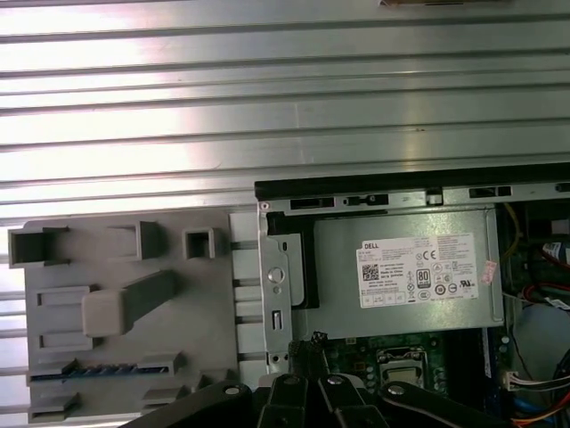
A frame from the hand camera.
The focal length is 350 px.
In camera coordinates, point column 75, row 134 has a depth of 0.382 m.
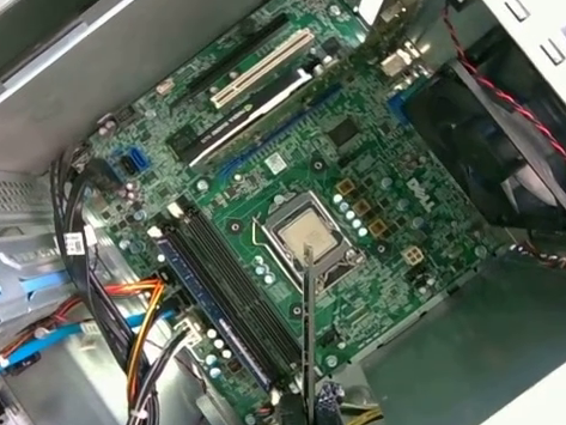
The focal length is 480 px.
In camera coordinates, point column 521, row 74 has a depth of 0.202 m.
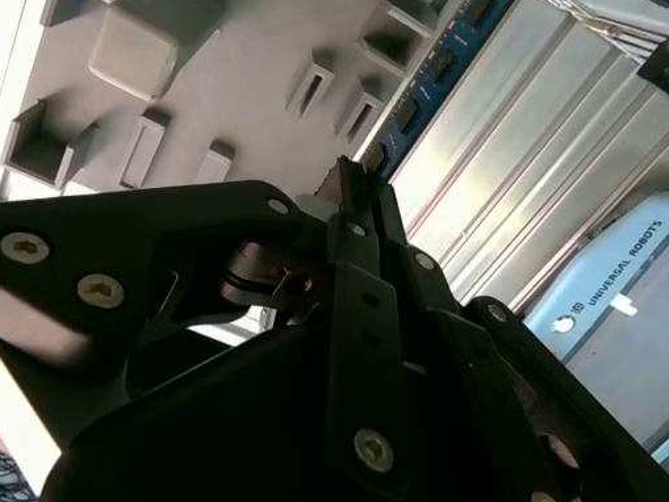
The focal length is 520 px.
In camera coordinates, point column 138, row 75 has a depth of 0.188 m.
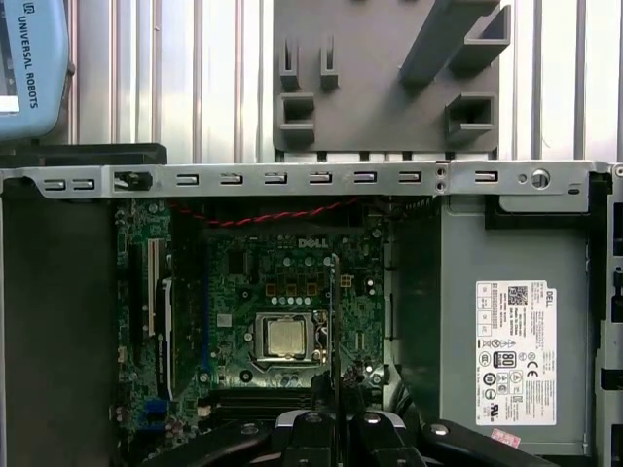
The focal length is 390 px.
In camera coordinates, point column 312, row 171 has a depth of 0.190 m.
